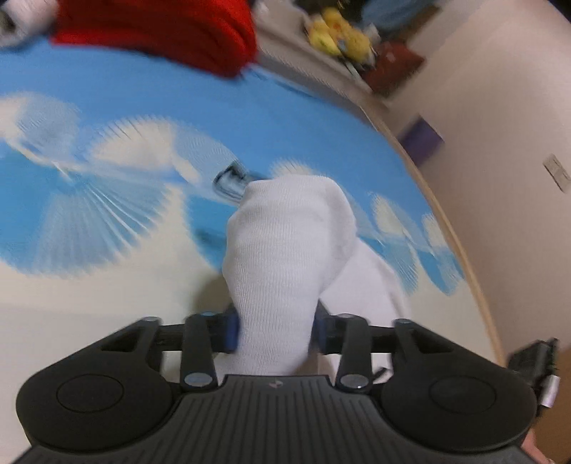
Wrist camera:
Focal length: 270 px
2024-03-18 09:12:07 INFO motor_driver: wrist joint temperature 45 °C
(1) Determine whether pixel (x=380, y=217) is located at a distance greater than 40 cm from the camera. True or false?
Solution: true
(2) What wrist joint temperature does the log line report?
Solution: The log reports a wrist joint temperature of 45 °C.
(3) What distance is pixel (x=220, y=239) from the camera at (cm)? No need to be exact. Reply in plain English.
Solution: Estimated at 34 cm.
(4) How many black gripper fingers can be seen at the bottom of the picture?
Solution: There are two black gripper fingers.
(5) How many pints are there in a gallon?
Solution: 8 pints
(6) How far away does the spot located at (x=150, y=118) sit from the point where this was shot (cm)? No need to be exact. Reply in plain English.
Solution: I'd say 40 cm.
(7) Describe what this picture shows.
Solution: A black two-fingered gripper is at a bunched-up piece of soft white material above a blue and white surface, with blurry red and yellow items in the background.
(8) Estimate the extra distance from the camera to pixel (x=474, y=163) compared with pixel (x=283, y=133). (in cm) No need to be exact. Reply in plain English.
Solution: Pixel (x=474, y=163) sits 48 cm further back.
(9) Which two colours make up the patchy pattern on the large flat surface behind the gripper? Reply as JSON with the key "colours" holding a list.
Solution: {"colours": ["blue", "white"]}
